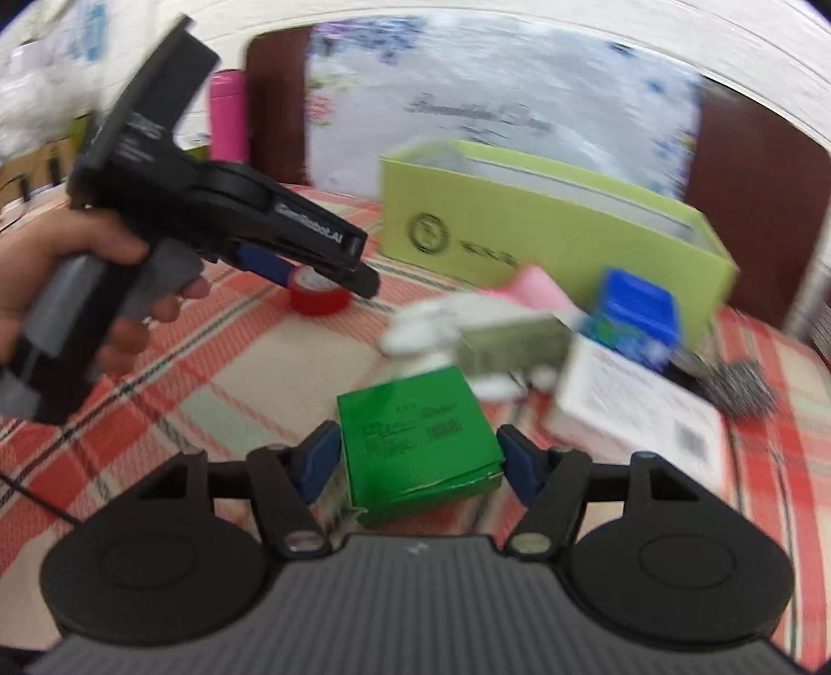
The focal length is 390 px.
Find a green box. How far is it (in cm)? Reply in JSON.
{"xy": [417, 446], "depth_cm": 12.3}
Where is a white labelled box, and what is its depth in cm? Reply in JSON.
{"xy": [639, 420], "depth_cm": 16.2}
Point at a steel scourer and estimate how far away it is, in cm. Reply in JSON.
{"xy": [737, 383], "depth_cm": 19.0}
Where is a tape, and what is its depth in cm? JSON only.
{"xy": [317, 293], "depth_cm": 23.7}
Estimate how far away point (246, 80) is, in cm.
49.1
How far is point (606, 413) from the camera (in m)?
0.164
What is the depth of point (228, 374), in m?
0.196
